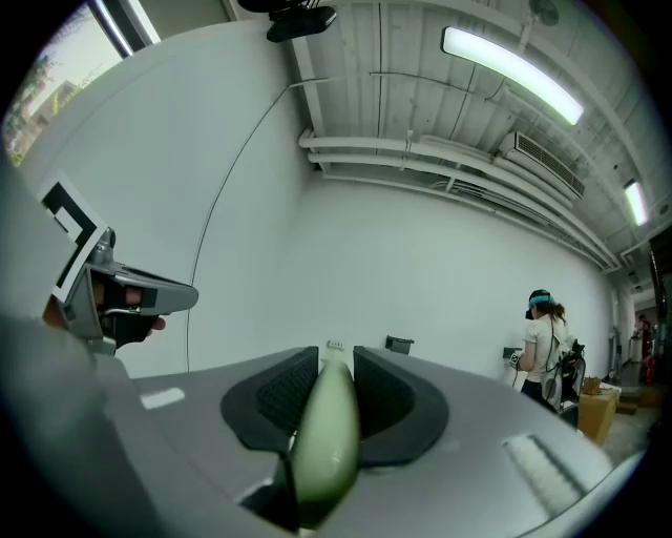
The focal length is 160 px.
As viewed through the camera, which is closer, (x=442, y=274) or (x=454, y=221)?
(x=442, y=274)

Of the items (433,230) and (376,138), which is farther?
(433,230)

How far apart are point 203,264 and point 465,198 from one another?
2.243 meters

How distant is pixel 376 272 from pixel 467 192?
54.74 inches

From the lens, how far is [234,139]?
0.619m

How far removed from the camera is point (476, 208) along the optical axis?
1.336 meters

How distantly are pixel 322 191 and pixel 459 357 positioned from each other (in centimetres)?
196.0

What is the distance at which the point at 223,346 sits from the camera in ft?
2.734

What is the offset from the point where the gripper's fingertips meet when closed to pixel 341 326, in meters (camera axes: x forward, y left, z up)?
(1.039, -0.052, -0.374)

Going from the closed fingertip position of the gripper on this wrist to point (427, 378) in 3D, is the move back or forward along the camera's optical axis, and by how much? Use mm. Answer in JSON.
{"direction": "back", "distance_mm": 49}

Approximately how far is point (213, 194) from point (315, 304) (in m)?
0.977

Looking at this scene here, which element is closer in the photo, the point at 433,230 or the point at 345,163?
the point at 433,230

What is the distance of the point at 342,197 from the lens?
1.513 m

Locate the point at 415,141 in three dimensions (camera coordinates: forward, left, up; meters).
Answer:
(1.019, -0.656, 1.057)

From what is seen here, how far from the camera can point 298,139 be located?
1187mm

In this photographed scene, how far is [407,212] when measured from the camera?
1.387 metres

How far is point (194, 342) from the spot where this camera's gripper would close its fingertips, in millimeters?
954

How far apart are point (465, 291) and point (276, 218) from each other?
1.686 meters

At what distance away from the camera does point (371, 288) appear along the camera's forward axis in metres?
1.208

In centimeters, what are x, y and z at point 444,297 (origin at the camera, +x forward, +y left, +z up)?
(111.7, -87.3, -23.0)

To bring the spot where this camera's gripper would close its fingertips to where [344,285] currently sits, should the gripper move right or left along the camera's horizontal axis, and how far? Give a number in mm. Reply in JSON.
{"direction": "right", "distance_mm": 79}

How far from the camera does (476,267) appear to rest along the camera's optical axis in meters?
1.156

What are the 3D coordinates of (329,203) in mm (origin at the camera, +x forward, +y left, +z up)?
(1505, 66, 655)

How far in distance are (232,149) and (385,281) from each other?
4.341ft

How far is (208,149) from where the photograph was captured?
50.6 cm

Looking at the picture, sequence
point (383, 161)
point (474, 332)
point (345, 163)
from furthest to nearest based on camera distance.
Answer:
1. point (345, 163)
2. point (383, 161)
3. point (474, 332)

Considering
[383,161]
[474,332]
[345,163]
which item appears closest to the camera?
[474,332]
